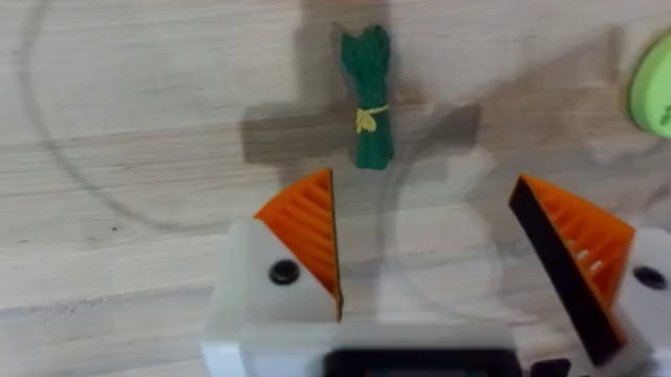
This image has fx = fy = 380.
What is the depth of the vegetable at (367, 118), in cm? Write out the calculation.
Physical size ≈ 9.8 cm
Endpoints: (365, 28), (369, 168)
Size in the image = √((369 − 365)² + (168 − 28)²) = 140 px
Depth = focal length × physical size ÷ size in the image = 380 × 9.8 ÷ 140 = 26.6 cm
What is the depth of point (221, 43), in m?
0.264
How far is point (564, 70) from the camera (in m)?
0.300
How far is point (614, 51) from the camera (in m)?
0.300
